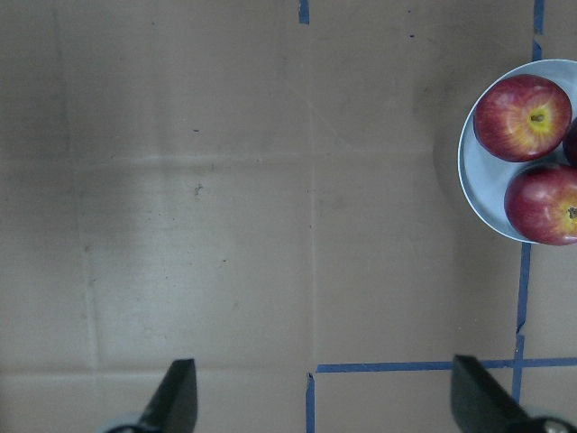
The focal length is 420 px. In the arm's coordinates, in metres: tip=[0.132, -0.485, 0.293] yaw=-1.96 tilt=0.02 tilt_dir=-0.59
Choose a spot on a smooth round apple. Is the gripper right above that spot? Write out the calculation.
Smooth round apple: at (521, 117)
Where the gripper would land: (302, 247)
Gap right in the picture ≈ 0.190 m
Gap up in the picture ≈ 0.122 m
Picture right, in the arm's axes = (cos(yaw), sin(yaw)) = (cos(-1.96), sin(-1.96)) = (-0.379, -0.925)
Picture up, in the arm's axes = (-sin(yaw), cos(yaw)) = (0.925, -0.379)
Move = gap right * picture right + gap up * picture up = 0.190 * (-0.379, -0.925) + 0.122 * (0.925, -0.379) = (0.041, -0.222) m
New position = tip + move = (0.132, -0.485) + (0.041, -0.222) = (0.173, -0.707) m
Length of the move = sqrt(0.041^2 + (-0.222)^2) = 0.226 m
Lined up (within 0.02 m)? 0.226 >= 0.02, so no
